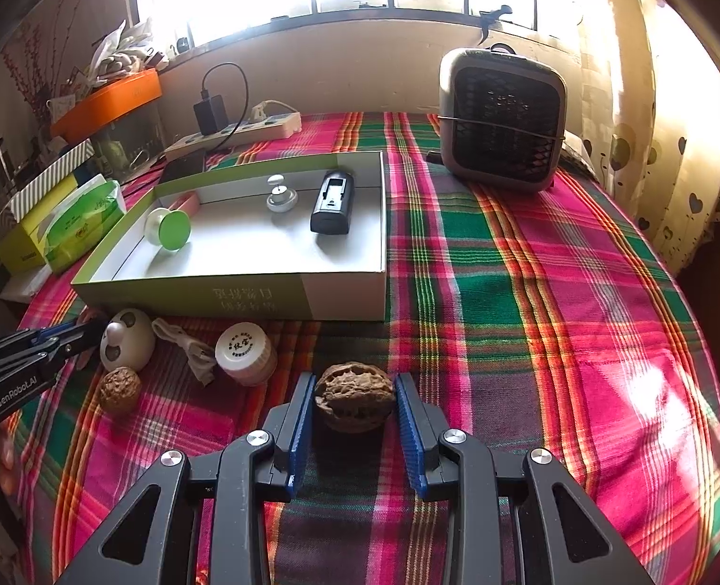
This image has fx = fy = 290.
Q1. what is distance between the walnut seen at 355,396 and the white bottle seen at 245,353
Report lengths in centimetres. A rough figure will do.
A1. 5 cm

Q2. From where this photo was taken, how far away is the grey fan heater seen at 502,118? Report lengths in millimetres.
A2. 197 mm

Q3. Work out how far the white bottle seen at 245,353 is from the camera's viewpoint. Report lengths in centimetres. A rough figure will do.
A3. 12 cm

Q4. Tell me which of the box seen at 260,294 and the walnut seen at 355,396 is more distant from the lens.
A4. the box

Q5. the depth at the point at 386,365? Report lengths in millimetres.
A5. 135 mm

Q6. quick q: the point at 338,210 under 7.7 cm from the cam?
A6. no

